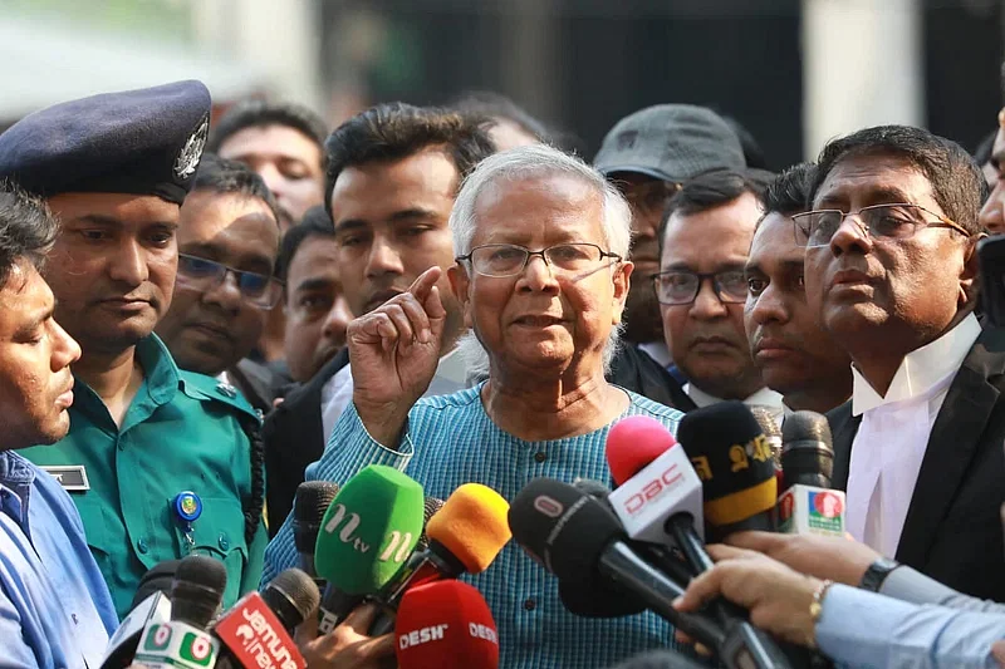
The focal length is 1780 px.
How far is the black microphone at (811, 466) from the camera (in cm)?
355.1
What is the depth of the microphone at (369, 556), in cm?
363.7
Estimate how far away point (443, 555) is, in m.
3.754
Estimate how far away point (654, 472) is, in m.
3.377
